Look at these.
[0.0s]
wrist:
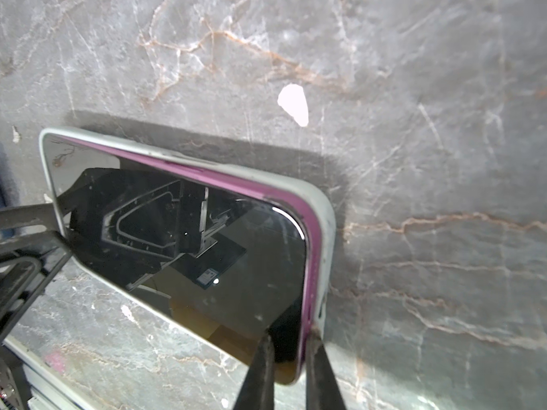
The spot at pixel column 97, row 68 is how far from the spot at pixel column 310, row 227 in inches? 4.6
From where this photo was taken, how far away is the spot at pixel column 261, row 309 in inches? 3.7
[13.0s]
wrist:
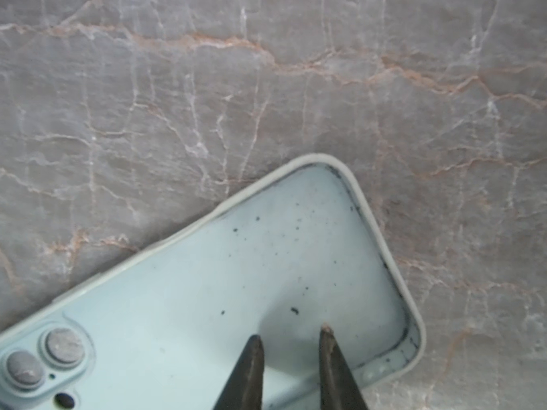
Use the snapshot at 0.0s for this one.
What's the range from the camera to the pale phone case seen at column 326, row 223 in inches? 3.2
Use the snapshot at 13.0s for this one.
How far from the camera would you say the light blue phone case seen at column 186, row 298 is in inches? 3.9
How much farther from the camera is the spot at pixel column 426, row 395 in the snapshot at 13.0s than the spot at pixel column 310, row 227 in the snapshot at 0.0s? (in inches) 0.9
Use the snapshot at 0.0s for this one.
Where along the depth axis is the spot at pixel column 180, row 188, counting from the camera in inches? 3.8
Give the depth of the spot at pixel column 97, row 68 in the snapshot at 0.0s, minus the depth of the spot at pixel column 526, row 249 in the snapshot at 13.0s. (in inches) 1.3
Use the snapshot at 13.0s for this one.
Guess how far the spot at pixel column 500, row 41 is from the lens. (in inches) 3.1
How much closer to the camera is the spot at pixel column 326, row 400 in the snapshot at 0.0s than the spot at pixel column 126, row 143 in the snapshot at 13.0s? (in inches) 1.1
